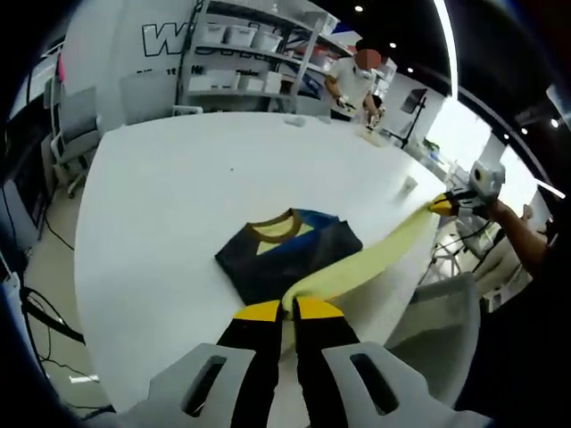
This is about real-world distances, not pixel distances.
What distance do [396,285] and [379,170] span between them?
70.0cm

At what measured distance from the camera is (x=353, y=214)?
0.55 meters

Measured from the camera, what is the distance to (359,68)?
124.9cm

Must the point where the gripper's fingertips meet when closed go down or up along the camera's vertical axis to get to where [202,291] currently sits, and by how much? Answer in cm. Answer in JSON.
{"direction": "down", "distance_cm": 7.9}

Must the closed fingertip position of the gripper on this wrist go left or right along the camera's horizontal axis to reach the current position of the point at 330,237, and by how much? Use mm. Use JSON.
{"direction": "right", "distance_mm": 94}

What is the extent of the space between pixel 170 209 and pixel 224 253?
0.17m

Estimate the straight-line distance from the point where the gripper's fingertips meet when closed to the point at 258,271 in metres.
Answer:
0.21

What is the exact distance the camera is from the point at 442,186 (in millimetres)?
1302

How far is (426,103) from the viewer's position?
143.97 inches

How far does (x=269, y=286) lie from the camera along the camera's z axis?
29.9 centimetres

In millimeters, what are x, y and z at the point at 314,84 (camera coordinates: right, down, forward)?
(491, -2489, 3027)

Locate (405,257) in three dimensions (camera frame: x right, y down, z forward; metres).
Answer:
(0.342, 0.130, 0.470)

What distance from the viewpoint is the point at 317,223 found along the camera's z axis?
1.502 ft

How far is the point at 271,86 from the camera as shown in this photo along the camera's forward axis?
2118mm

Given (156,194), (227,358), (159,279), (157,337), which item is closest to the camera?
(227,358)

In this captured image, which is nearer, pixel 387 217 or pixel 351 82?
pixel 387 217

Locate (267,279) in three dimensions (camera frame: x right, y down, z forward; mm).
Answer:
(-38, 114, 310)

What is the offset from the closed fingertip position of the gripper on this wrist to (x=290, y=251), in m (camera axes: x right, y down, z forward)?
(0.005, 0.027, 0.255)

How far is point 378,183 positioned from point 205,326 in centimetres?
82.5

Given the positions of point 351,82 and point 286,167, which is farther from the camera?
point 351,82

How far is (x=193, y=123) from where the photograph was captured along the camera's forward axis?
0.74 m

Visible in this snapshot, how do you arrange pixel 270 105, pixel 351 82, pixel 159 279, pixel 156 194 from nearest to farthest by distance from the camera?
pixel 159 279 < pixel 156 194 < pixel 351 82 < pixel 270 105

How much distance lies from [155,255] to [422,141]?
14.553 feet

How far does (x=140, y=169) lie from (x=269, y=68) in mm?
2907

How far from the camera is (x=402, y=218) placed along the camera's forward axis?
0.62 meters

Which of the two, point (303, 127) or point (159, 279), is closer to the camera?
point (159, 279)

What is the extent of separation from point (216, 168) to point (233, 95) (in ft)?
7.92
